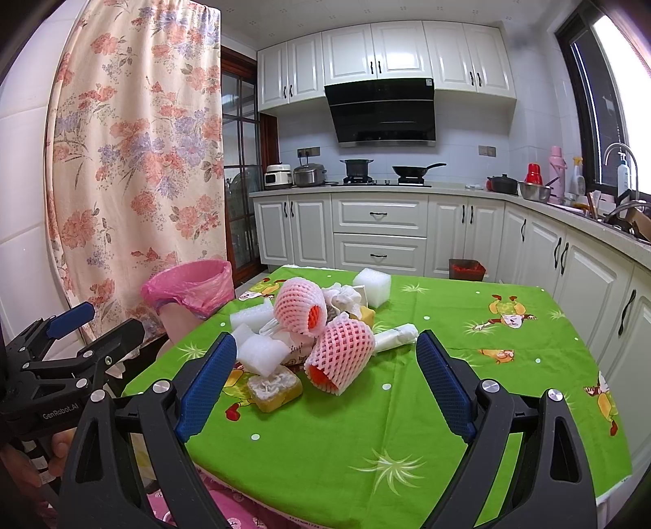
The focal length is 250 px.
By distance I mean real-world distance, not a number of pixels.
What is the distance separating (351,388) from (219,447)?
195mm

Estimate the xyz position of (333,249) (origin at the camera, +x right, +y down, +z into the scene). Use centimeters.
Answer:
(5.1, -16.3, 205.3)

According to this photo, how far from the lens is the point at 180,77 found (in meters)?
0.570

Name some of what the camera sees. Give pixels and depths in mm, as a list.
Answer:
- twisted white plastic bag [397, 336]: 374 mm
- yellowish sponge [277, 387]: 293 mm

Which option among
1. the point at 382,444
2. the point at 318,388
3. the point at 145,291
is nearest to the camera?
the point at 382,444

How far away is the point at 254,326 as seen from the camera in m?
0.416

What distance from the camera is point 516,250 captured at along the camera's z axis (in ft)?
3.964

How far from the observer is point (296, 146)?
2406 millimetres

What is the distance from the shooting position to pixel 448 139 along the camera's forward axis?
6.060 feet

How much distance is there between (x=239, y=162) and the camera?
2.186 m

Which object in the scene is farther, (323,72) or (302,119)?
(302,119)

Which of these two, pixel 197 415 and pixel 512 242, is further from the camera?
pixel 512 242

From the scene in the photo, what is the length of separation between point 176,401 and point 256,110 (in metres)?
2.801

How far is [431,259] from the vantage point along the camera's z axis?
177.6 cm

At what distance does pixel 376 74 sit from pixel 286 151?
1.276 m

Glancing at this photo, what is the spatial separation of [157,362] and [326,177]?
7.619 ft

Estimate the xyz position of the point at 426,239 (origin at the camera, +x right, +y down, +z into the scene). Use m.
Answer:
(0.734, -0.215, 1.738)

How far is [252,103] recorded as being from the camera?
2125 millimetres
